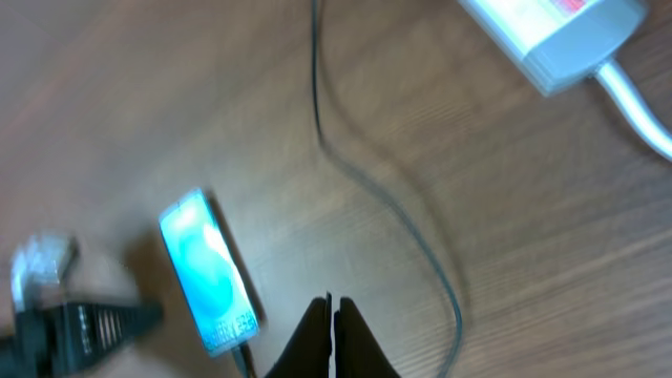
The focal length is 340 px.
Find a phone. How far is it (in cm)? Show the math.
Position in the image: (196, 246)
Endpoints: (179, 200), (236, 346)
Size in the image = √((236 - 179)² + (346 - 200)²) = 157 px
Physical size ≈ 15.7 cm
Distance = focal length × physical size / size in the image = 340 × 15.7 / 157 = 34.0 cm
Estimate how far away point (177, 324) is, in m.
0.35
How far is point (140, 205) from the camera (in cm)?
38.2
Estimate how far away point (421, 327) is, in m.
0.26
